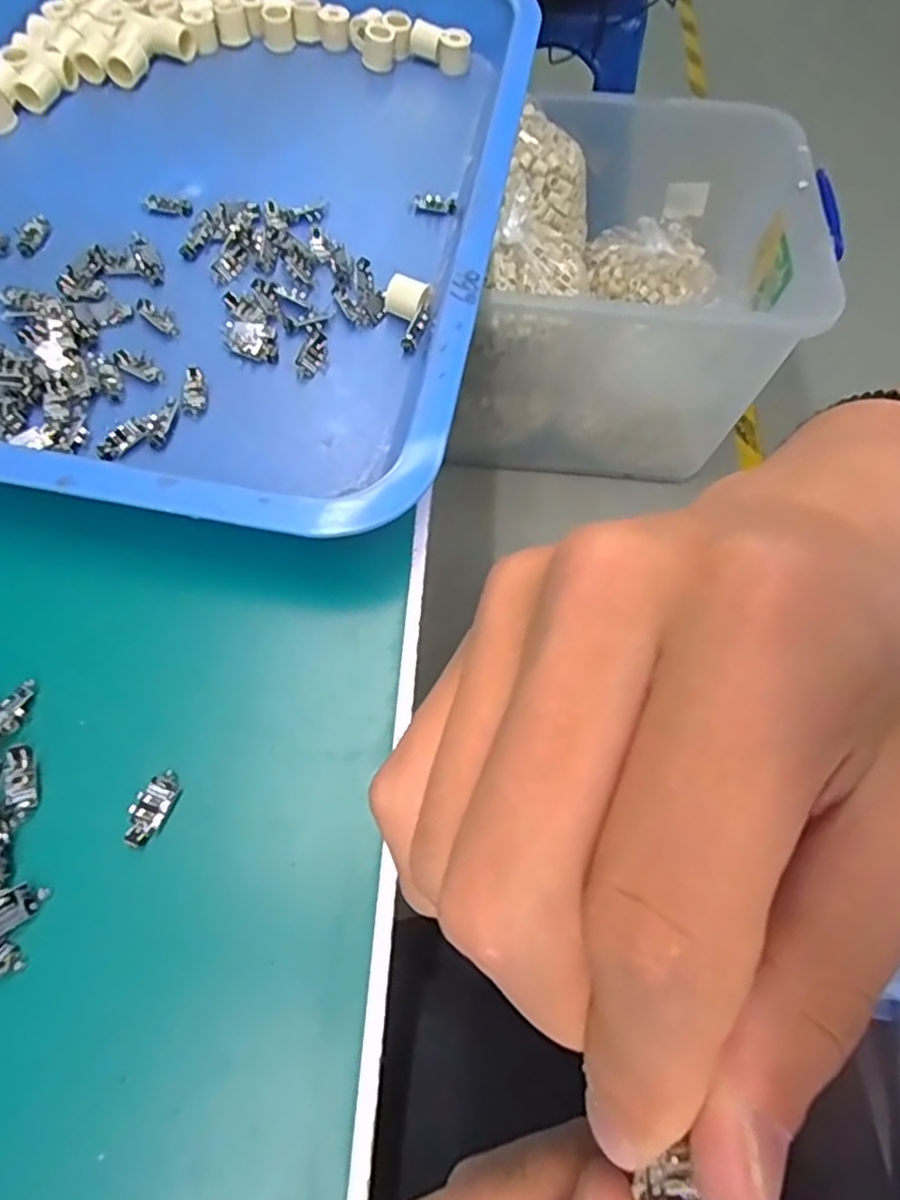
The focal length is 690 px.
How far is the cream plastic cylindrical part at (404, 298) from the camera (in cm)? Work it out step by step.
Edges: (387, 284), (428, 303)
True span ≈ 2.3 cm
Span in pixels = √((428 − 387)² + (303 − 284)²) = 45 px
Distance from the camera = focal length × true span / span in pixels = 690 × 2.3 / 45 = 35.3 cm
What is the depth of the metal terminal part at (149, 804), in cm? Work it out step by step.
Edges: (173, 772), (128, 846)
True span ≈ 3.1 cm
Span in pixels = √((173 − 128)² + (846 − 772)²) = 87 px
Distance from the camera = focal length × true span / span in pixels = 690 × 3.1 / 87 = 24.6 cm
